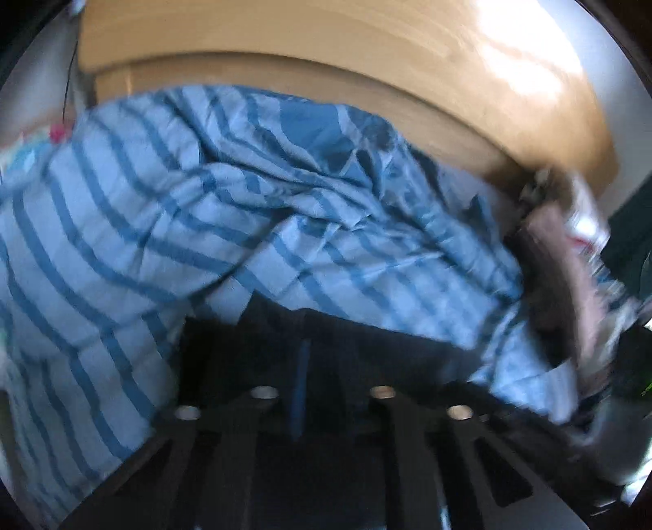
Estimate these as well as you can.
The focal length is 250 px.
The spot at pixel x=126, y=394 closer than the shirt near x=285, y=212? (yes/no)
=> yes
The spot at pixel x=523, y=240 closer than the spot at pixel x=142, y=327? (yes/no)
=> no
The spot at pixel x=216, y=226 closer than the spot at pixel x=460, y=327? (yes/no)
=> yes
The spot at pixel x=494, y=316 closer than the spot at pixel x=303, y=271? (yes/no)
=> no
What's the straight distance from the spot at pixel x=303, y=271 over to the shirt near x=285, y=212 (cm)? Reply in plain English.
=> The 3D distance between the spot at pixel x=303, y=271 and the shirt near x=285, y=212 comes to 6.0 centimetres.
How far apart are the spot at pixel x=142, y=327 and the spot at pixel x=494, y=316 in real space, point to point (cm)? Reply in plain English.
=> The distance of the spot at pixel x=142, y=327 from the spot at pixel x=494, y=316 is about 41.2 centimetres.
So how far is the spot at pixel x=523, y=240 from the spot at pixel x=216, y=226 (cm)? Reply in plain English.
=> The actual distance between the spot at pixel x=523, y=240 and the spot at pixel x=216, y=226 is close to 42.3 centimetres.
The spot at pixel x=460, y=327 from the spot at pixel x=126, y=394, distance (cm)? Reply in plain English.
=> Going straight from the spot at pixel x=460, y=327 to the spot at pixel x=126, y=394 covers 34.6 centimetres.
